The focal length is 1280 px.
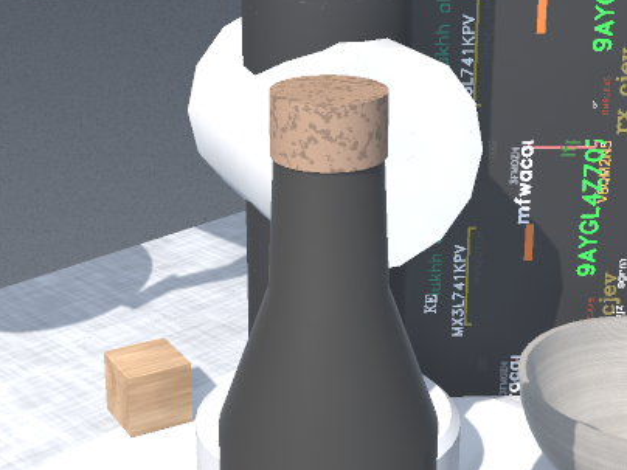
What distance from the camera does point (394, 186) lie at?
0.488 metres

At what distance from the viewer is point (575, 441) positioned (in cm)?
51.8

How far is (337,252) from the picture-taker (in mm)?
319

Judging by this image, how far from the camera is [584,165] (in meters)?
0.609

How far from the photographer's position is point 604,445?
1.669 ft

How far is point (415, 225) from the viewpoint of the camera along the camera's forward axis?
0.498 m

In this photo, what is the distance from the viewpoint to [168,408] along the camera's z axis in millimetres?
620

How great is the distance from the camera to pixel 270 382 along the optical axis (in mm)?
330

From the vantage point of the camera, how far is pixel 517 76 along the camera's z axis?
591 mm
